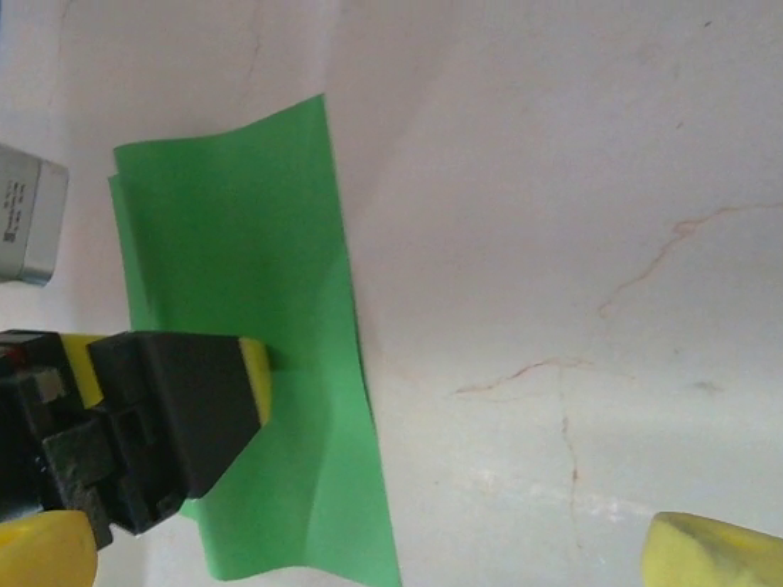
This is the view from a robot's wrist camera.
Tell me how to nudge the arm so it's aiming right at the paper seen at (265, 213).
4 cm left, 2 cm up
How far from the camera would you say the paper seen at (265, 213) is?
23 cm
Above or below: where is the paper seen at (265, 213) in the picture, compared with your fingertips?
above
